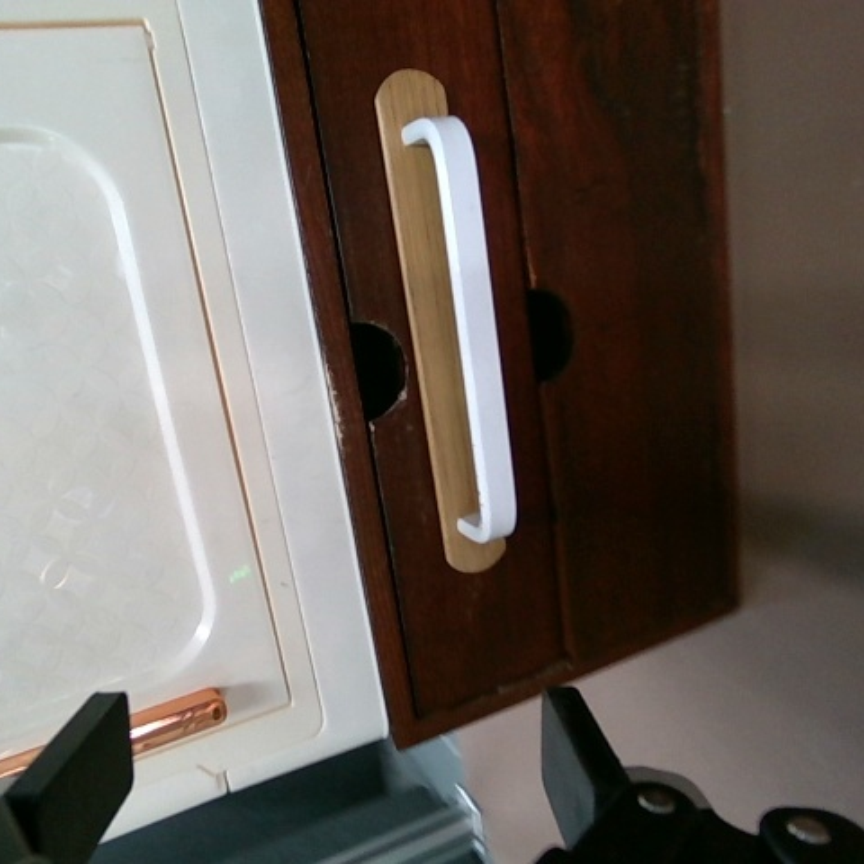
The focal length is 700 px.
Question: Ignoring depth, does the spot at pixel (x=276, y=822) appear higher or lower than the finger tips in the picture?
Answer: The spot at pixel (x=276, y=822) is lower in the picture.

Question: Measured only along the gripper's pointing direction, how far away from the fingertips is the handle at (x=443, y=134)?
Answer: The handle at (x=443, y=134) is 10.4 cm ahead.

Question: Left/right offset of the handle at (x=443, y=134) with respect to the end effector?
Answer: Best guess: 3.4 cm to the right.

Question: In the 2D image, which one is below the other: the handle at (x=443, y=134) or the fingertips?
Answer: The fingertips appear below the handle at (x=443, y=134) in the 2D image.

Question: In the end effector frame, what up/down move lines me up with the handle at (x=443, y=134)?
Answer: Shift 14.4 cm up to line up.

